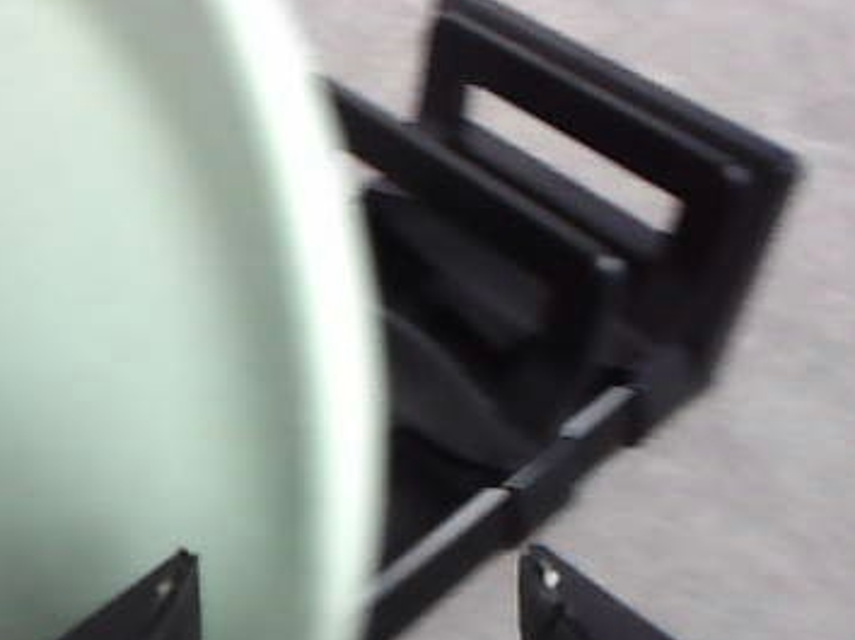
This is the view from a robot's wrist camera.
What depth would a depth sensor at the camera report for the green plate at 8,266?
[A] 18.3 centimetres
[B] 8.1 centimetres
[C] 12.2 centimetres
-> A
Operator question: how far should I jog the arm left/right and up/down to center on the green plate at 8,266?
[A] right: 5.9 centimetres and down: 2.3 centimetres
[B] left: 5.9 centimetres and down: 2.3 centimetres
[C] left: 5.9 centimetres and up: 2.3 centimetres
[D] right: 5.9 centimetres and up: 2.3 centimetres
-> C
